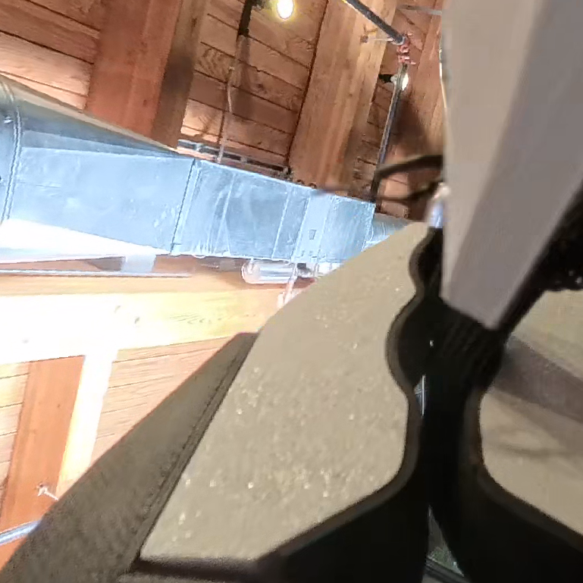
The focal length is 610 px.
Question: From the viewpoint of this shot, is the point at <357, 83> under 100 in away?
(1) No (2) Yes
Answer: (1)

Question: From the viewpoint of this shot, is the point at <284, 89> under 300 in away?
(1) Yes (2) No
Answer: (1)

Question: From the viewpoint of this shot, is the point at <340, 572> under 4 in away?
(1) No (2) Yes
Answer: (2)

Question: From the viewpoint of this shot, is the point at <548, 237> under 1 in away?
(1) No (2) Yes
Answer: (1)

